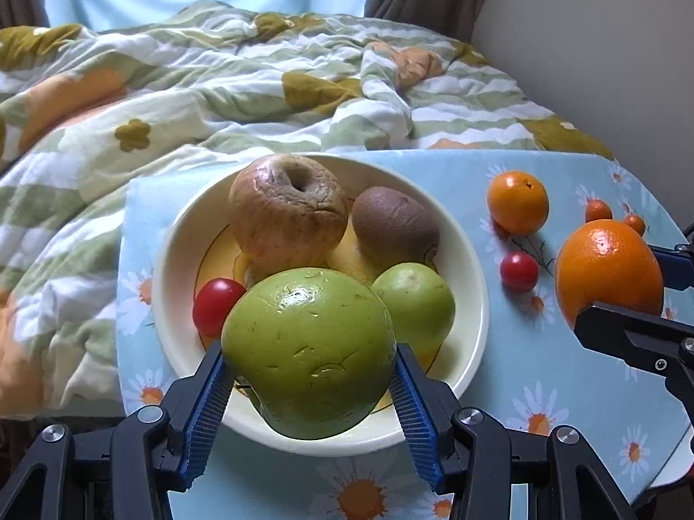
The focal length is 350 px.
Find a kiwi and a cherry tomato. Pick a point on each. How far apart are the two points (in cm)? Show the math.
Kiwi: pixel (393, 229), depth: about 21.1 cm
Cherry tomato: pixel (218, 295), depth: about 18.3 cm
Offset across the image: about 10.8 cm
Depth offset = 21.1 - 18.3 = 2.8 cm
Total distance = sqrt(offset across the image^2 + depth offset^2) = sqrt(10.8^2 + 2.8^2) = 11.2 cm
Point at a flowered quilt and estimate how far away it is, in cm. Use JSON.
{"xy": [134, 112], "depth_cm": 53.1}
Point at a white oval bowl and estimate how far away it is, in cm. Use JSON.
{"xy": [200, 221], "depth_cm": 21.6}
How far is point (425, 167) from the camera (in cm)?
31.0
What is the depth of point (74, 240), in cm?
43.0
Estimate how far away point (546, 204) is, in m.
0.245
